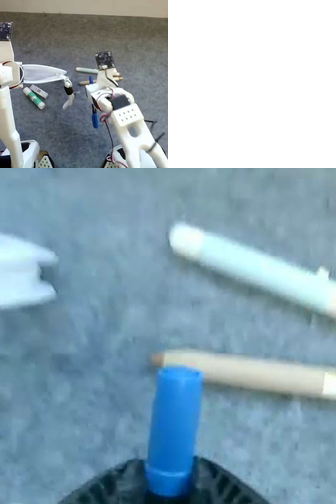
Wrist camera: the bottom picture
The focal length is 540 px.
| length (the blue-capped marker near (174, 412)) (inches) | 1 |
